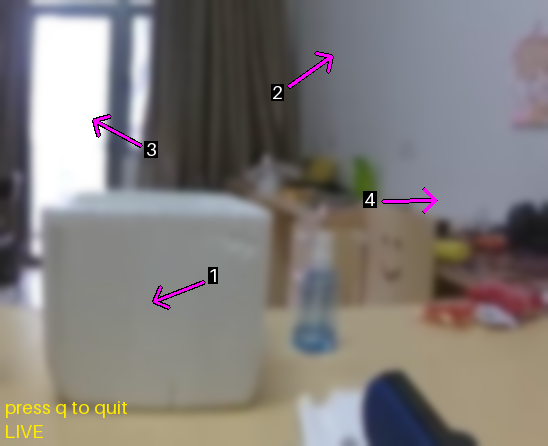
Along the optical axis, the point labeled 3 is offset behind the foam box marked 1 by 3.34 m.
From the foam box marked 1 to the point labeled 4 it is 1.92 m.
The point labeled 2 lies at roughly 3.23 m from the camera.
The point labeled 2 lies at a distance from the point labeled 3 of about 1.81 m.
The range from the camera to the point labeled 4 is 2.14 m.
